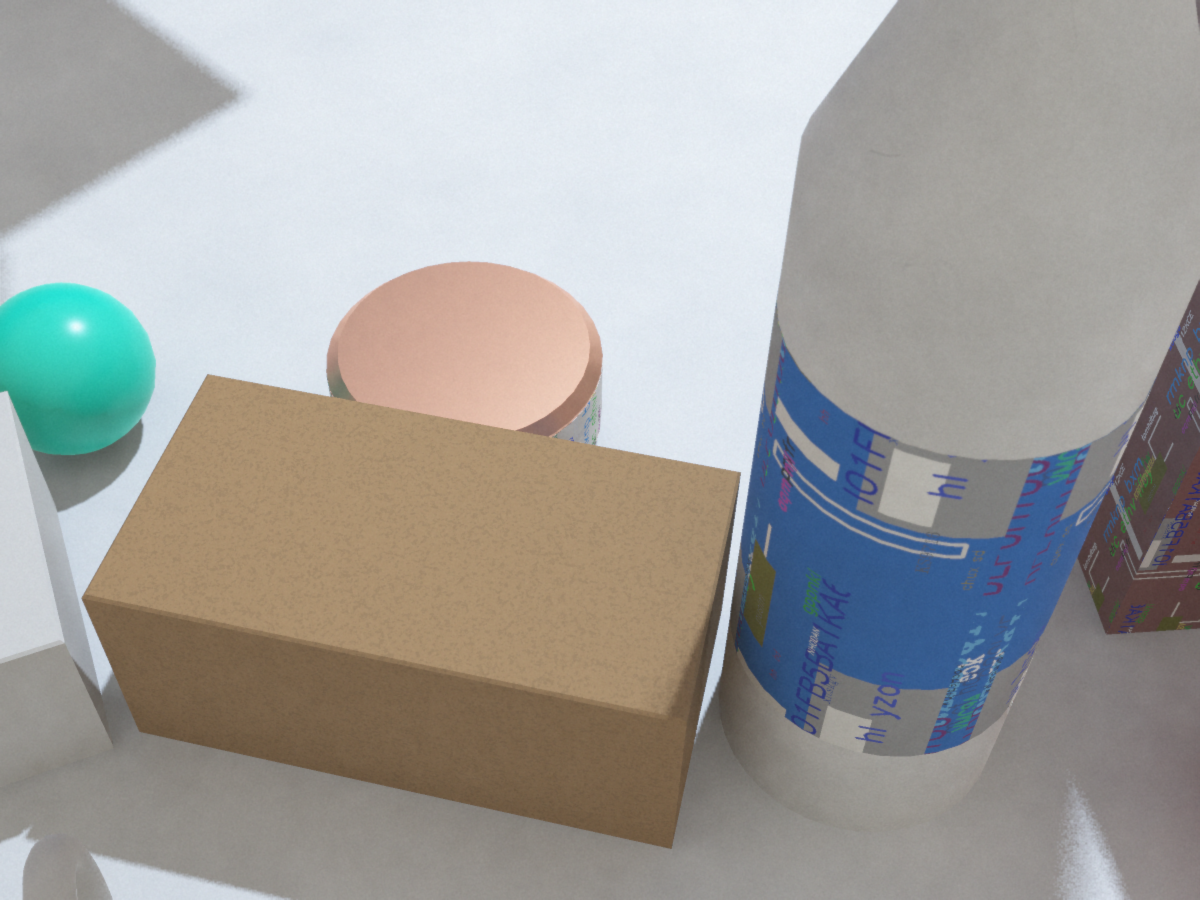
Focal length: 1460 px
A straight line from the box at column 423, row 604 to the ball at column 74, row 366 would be 14.8 centimeters long.
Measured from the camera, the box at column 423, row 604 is 34.9 centimeters away.
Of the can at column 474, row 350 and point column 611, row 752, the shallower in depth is point column 611, row 752.
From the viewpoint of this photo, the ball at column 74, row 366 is 42.6 centimeters away.
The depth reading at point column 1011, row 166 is 23.2 centimeters.
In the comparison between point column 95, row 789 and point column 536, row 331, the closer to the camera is point column 95, row 789.
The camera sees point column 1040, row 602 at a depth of 31.7 centimeters.
